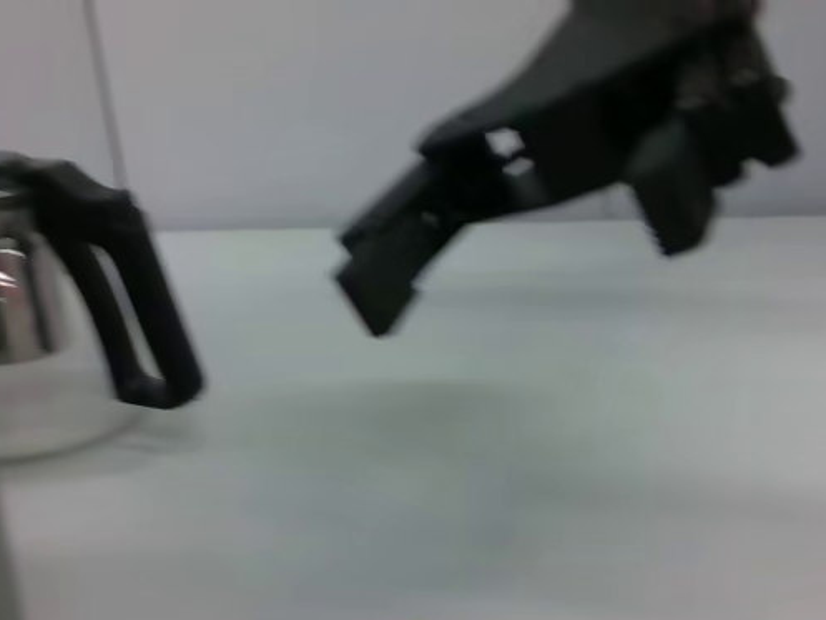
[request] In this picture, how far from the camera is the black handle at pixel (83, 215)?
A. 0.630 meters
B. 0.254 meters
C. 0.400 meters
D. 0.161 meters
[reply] C
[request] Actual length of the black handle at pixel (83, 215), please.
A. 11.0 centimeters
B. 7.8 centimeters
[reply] A
